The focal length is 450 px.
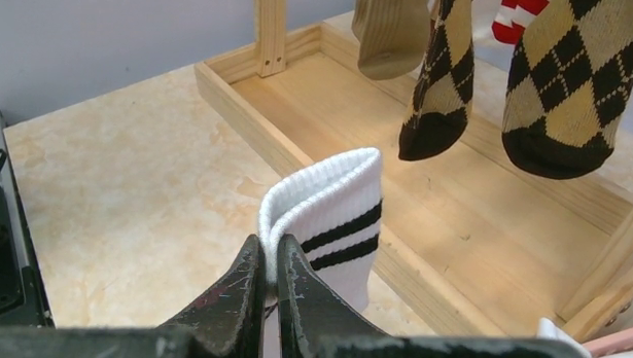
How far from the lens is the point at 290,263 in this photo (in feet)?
0.371

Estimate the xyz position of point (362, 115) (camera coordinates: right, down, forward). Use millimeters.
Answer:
(64, -88, 630)

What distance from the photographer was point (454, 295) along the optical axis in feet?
1.203

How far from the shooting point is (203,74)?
639mm

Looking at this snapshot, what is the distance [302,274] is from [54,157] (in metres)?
0.591

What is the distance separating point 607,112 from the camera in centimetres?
29.4

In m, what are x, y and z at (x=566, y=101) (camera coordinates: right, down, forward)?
(0.166, -0.052, 0.306)

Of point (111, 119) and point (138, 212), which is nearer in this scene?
point (138, 212)

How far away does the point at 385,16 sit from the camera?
17.51 inches

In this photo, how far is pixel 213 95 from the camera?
2.094 ft

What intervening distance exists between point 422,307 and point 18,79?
0.678m

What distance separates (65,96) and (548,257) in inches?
29.03

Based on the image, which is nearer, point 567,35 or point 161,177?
point 567,35

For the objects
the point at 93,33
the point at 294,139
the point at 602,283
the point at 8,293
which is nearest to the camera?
the point at 602,283

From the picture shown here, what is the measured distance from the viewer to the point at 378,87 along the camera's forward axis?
67.8cm

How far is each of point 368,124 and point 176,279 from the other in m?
0.325

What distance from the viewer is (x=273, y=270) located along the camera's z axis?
116 mm

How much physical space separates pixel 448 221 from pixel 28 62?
654 mm

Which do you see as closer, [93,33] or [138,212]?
[138,212]

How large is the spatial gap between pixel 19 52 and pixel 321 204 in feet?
2.304

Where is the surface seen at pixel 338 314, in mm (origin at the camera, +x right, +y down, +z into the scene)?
(4, 25, 83)

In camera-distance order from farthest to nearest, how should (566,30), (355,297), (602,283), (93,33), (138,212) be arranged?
(93,33), (138,212), (602,283), (566,30), (355,297)

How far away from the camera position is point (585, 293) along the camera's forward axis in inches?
14.63
